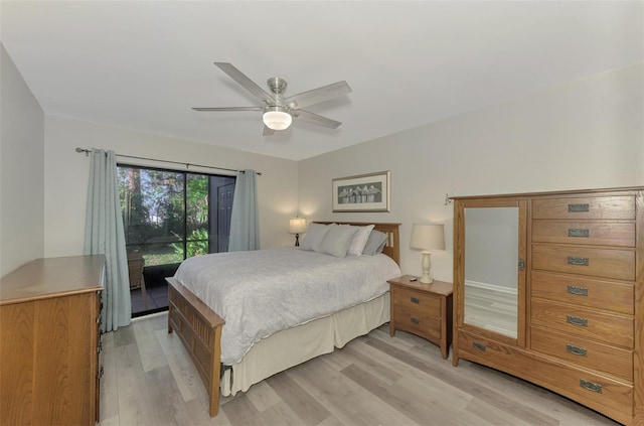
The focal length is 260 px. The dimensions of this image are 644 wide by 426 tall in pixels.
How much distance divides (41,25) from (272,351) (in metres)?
2.66

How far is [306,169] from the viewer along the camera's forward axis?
15.9 feet

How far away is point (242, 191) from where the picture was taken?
4.18m

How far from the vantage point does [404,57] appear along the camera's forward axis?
179cm

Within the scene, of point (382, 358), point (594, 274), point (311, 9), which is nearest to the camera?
point (311, 9)

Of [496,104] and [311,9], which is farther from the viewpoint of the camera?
[496,104]

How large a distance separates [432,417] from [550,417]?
31.3 inches

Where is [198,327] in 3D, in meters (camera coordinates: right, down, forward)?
(-1.00, 0.93, 2.07)

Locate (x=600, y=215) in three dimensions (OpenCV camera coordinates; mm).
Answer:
(1793, 13, 1645)

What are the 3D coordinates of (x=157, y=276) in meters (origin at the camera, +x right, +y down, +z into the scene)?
(-2.41, 0.93, 3.74)

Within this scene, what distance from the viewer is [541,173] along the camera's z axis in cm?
226

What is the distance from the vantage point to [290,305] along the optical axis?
2.12 m

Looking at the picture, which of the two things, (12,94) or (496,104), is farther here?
(496,104)

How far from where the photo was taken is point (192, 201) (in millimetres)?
3912

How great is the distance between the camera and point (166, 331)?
9.78ft

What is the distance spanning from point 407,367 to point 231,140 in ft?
11.6

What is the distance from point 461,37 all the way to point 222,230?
396 cm

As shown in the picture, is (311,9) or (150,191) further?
(150,191)

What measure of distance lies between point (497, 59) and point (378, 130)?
1571mm

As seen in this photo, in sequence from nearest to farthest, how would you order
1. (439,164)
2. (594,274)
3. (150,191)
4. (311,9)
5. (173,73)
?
(311,9) < (594,274) < (173,73) < (439,164) < (150,191)

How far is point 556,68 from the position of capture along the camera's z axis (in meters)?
1.94

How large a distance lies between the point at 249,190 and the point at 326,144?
4.83 feet

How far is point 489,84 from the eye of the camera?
7.07 feet
